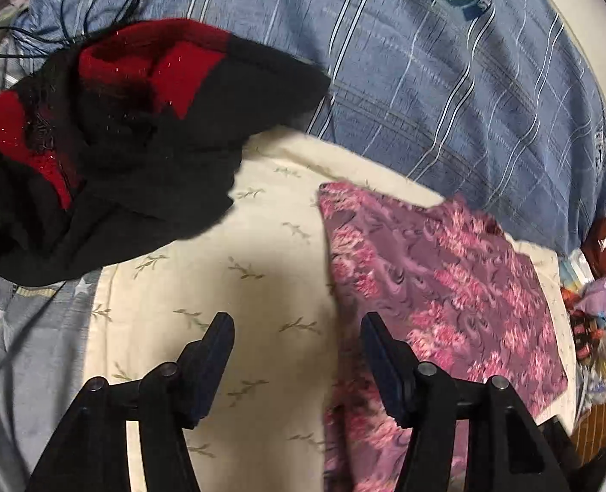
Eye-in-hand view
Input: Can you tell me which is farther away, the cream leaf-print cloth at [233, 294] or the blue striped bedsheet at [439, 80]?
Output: blue striped bedsheet
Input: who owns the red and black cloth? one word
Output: Unknown
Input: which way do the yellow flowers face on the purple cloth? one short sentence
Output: The flowers on the purple cloth are pink, not yellow.
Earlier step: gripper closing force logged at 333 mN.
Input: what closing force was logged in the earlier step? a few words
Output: 333 mN
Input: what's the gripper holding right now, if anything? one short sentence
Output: The gripper doesn't appear to be holding anything; its fingers are open.
